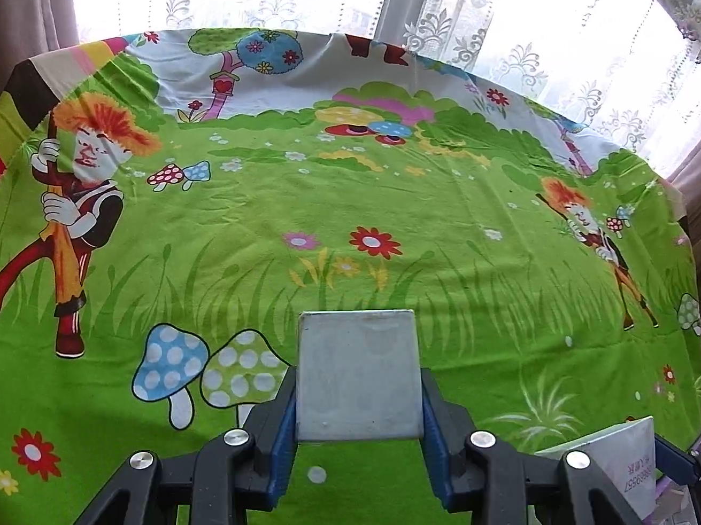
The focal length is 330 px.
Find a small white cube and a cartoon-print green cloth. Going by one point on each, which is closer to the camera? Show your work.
Small white cube: pixel (358, 359), depth ≈ 10.4 cm
Cartoon-print green cloth: pixel (144, 239), depth ≈ 21.2 cm
Depths: 10.4 < 21.2
Closer to the camera: small white cube
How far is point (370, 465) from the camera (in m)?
0.166
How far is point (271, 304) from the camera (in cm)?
20.8
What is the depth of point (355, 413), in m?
0.096
